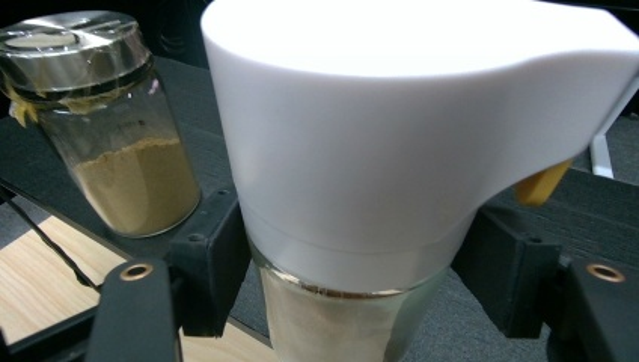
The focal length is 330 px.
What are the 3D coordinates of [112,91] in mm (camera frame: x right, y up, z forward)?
(-99, 43, 156)

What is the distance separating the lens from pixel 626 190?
268mm

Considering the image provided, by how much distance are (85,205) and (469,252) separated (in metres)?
0.248

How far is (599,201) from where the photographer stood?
26.1 cm

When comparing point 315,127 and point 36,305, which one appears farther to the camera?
point 36,305

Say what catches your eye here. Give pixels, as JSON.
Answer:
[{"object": "white-capped glass jar", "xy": [362, 172]}]

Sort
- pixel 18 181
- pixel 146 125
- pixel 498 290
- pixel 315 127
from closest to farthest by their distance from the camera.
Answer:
pixel 315 127 → pixel 498 290 → pixel 146 125 → pixel 18 181

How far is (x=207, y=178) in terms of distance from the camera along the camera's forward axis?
0.261 metres

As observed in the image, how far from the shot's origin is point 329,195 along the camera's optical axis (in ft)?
0.182

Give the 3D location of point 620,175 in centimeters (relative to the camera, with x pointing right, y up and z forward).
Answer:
(135.5, 2.3, 146.4)

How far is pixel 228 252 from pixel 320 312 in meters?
0.027

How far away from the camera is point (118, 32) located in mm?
158

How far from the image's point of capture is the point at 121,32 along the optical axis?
15.8 centimetres

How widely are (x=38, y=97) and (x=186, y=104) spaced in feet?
0.668

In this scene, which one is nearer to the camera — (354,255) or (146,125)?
(354,255)

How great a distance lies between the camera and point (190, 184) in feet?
0.745

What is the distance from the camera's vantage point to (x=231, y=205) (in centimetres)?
8.3

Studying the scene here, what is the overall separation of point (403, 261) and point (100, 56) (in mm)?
160
